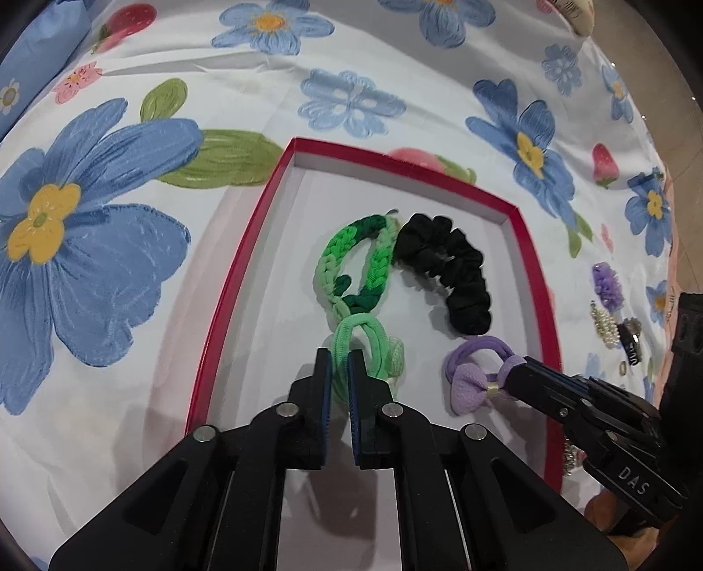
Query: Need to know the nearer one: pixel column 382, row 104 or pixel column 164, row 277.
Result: Pixel column 164, row 277 is the nearer one.
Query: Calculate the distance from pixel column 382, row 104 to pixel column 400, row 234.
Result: Around 6.9 in.
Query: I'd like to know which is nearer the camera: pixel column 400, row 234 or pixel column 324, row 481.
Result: Pretty sure it's pixel column 324, row 481.
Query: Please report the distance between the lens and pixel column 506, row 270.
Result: I'd say 7.9 in.
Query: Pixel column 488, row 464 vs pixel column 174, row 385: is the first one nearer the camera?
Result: yep
